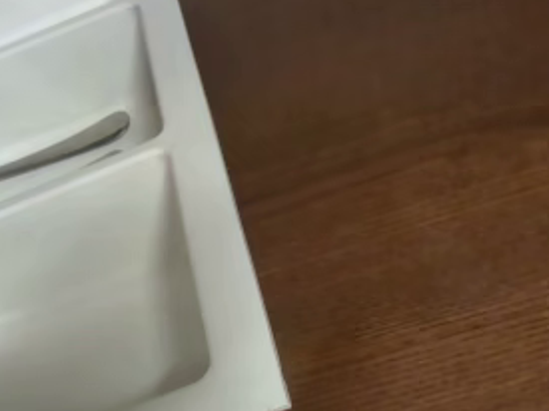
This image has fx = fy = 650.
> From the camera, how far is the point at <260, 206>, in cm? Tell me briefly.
The distance from the camera to the point at <260, 206> is 27.1 centimeters.
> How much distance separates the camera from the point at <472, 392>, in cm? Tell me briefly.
Looking through the camera, the point at <472, 392> is about 20.2 centimeters away.
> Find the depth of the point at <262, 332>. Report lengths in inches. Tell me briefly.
Seen from the camera, the point at <262, 332> lies at a depth of 6.8 inches.
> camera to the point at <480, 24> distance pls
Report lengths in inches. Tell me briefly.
Along the camera's viewing axis, the point at <480, 24> is 11.8 inches out.
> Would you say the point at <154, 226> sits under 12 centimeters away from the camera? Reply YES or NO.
NO
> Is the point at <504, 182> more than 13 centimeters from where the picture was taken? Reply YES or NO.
YES
